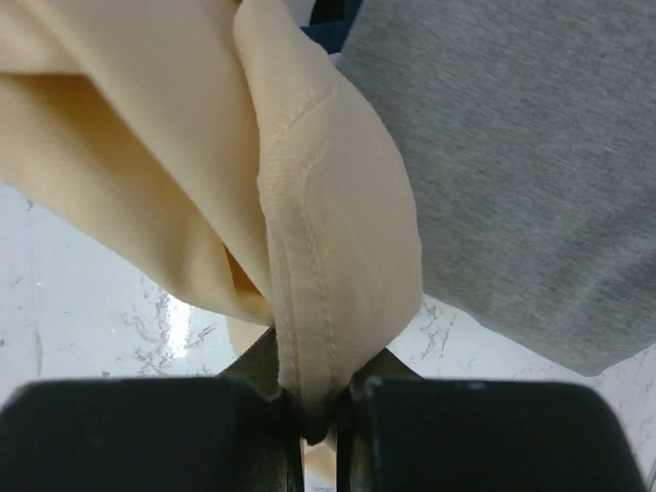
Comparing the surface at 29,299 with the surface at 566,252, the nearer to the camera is the surface at 566,252.
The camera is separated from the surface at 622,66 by 17.2 centimeters.
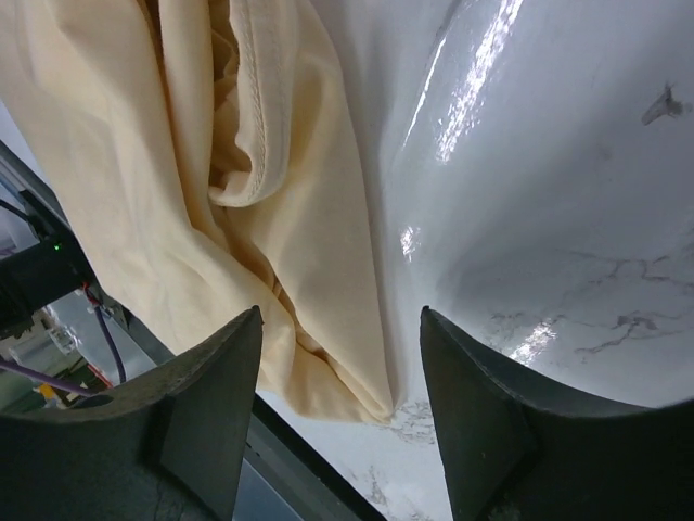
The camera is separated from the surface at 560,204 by 11.0 centimeters.
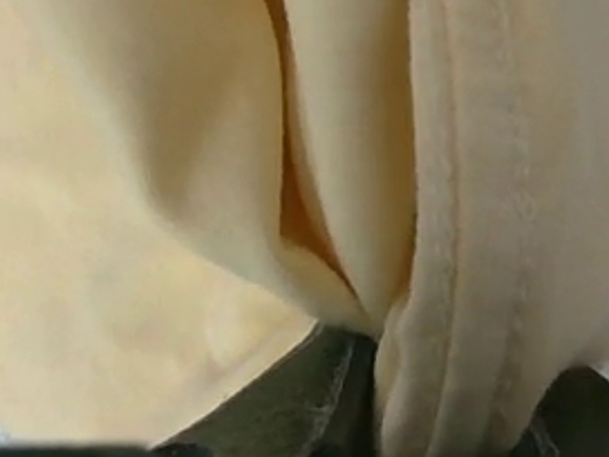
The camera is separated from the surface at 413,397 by 9.5 centimeters.
